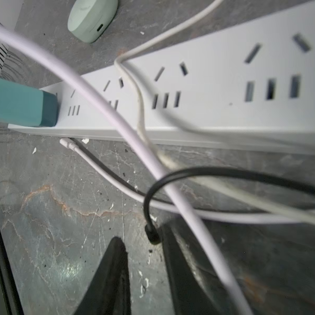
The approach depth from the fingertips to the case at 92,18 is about 15.4cm.
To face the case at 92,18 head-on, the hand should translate 5.5cm left and 12.4cm up.
